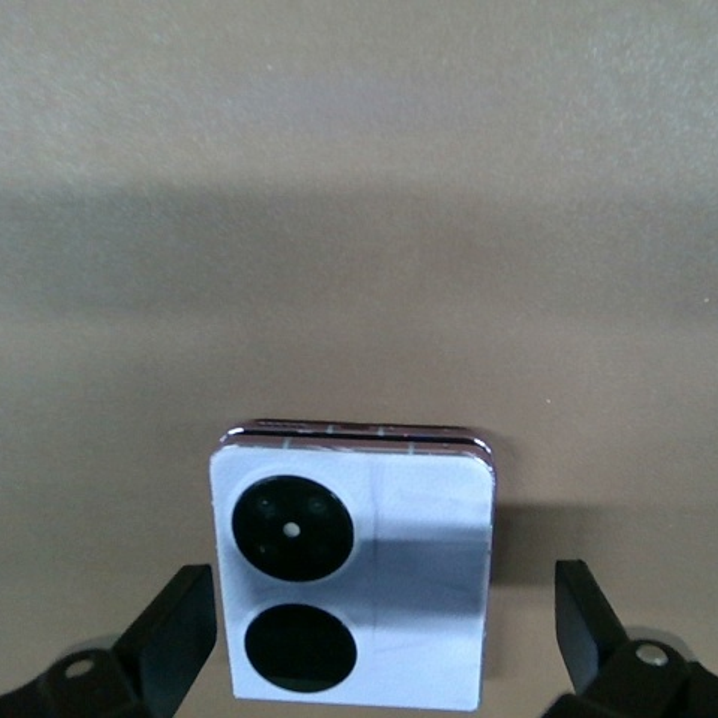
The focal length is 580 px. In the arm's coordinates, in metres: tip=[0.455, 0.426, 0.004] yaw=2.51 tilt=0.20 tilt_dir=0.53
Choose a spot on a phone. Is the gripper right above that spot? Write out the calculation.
Phone: pixel (355, 527)
Spot straight below the gripper: (385, 572)
Error right in the image ≈ -0.005 m
Error up in the image ≈ 0.025 m
Image right, in the arm's axes = (cos(yaw), sin(yaw)) = (cos(2.51), sin(2.51)) = (-0.807, 0.590)
Image up, in the arm's axes = (-sin(yaw), cos(yaw)) = (-0.590, -0.807)
Move = error right · image right + error up · image up = -0.005 · (-0.807, 0.590) + 0.025 · (-0.590, -0.807) = (-0.011, -0.023) m
New position = tip + move = (0.455, 0.426) + (-0.011, -0.023) = (0.444, 0.403) m
Distance to move = √((-0.011)² + (-0.023)²) = 0.025 m
Lined up (within 0.02 m)? 0.025 ≥ 0.02, so no
